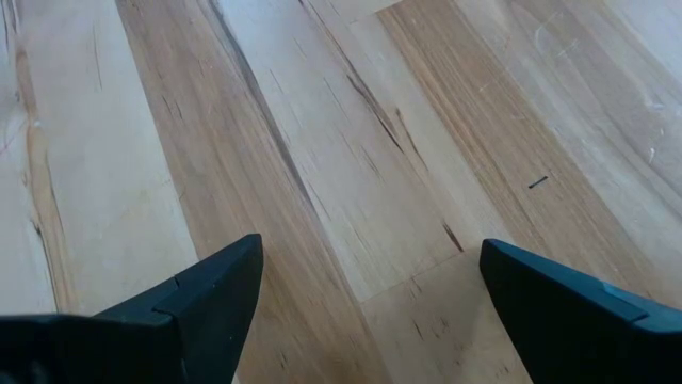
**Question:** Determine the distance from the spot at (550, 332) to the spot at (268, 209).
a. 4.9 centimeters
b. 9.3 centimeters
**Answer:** b. 9.3 centimeters

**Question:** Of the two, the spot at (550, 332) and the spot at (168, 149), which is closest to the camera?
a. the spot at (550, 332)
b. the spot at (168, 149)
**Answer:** a. the spot at (550, 332)

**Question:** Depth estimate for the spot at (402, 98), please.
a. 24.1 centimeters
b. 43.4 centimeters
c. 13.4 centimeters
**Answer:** c. 13.4 centimeters

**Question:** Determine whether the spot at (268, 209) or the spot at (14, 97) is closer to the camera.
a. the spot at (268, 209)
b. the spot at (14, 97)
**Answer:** a. the spot at (268, 209)

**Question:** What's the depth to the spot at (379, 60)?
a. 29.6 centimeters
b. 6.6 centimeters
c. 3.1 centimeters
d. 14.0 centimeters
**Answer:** d. 14.0 centimeters

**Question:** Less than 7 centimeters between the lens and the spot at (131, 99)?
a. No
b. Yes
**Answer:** a. No

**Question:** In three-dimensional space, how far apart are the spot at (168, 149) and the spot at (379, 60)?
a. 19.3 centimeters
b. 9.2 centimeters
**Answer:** b. 9.2 centimeters

